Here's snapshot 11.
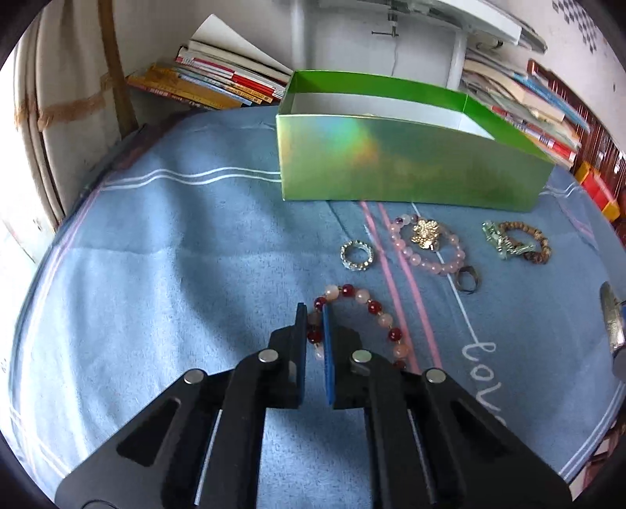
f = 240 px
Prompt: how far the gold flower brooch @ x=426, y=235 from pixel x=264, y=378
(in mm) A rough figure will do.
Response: Straight line: 143 millimeters.

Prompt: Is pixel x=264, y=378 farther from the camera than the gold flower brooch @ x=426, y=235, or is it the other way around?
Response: The gold flower brooch @ x=426, y=235 is the farther one.

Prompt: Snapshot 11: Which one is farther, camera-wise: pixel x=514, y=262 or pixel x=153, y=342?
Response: Probably pixel x=514, y=262.

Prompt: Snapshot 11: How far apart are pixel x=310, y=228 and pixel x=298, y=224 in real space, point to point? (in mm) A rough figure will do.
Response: ~9 millimeters

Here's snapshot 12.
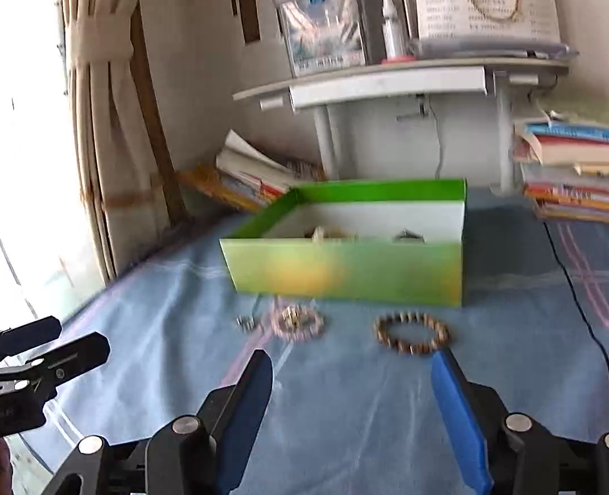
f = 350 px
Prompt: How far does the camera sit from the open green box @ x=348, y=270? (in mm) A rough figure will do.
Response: Depth: 352 millimeters.

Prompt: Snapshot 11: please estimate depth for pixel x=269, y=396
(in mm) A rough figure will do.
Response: The depth is 65 millimeters.

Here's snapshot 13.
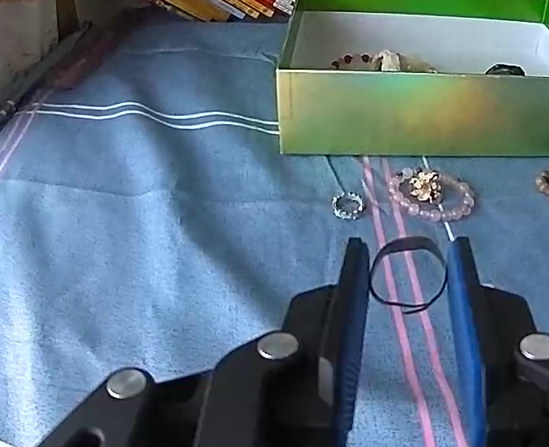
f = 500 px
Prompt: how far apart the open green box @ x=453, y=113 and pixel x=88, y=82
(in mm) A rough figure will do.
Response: About 364 millimeters.

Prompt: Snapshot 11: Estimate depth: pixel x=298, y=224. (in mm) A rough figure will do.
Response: Its depth is about 174 millimeters.

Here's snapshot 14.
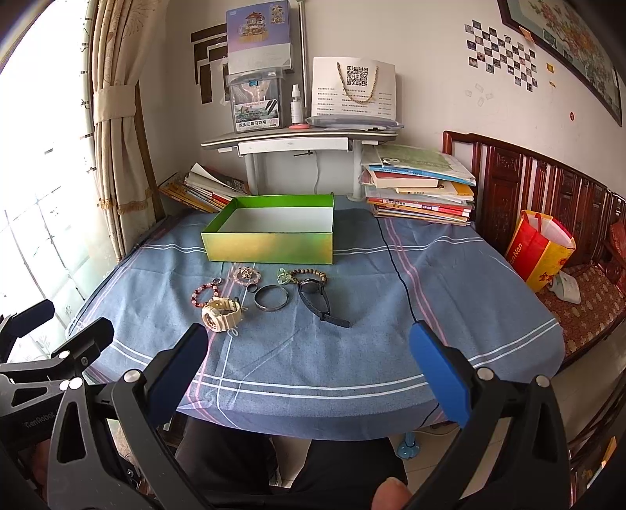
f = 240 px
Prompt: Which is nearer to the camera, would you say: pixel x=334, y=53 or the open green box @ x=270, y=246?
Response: Going with the open green box @ x=270, y=246.

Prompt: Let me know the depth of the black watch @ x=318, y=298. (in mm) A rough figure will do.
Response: That's 405 millimeters.

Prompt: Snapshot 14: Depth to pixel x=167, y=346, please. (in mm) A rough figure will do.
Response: Close to 319 millimeters.

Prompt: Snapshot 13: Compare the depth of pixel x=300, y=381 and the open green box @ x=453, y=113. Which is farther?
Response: It would be the open green box @ x=453, y=113.

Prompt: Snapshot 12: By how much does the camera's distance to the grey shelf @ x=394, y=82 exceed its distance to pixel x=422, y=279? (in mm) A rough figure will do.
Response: Close to 53 millimeters.

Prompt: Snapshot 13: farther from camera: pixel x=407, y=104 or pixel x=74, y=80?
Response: Pixel x=74, y=80 is the farther one.

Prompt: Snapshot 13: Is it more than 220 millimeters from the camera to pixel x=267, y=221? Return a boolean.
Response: true

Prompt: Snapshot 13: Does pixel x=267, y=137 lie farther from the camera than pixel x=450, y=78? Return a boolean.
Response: true

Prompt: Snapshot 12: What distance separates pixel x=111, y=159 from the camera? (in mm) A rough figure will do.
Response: The depth is 531 millimeters.

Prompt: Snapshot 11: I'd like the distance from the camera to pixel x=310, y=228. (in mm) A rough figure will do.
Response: Close to 171 millimeters.

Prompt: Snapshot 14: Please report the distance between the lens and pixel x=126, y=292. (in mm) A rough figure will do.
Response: About 421 millimeters from the camera.

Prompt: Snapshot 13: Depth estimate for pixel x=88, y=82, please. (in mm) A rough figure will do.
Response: About 483 millimeters.

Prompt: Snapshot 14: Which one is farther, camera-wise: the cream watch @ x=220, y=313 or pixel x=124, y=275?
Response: Pixel x=124, y=275 is the more distant one.

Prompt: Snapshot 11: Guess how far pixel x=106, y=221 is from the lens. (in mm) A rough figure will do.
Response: Pixel x=106, y=221 sits about 180 millimeters away.

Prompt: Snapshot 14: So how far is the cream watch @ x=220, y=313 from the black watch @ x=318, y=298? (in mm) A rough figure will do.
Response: I'd say 166 millimeters.

